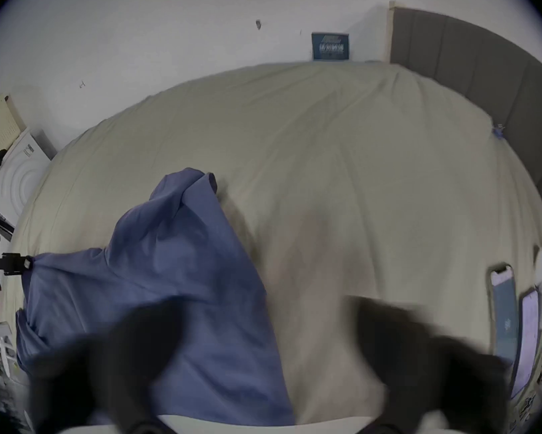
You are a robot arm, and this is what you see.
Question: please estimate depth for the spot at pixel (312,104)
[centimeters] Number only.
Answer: 31.3

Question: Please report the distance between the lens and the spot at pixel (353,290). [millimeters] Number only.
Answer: 147

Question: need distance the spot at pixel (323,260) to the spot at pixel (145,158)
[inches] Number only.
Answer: 13.7

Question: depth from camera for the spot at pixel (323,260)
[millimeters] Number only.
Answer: 165

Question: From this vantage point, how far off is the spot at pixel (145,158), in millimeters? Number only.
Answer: 297

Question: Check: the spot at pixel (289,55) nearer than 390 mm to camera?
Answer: Nope.

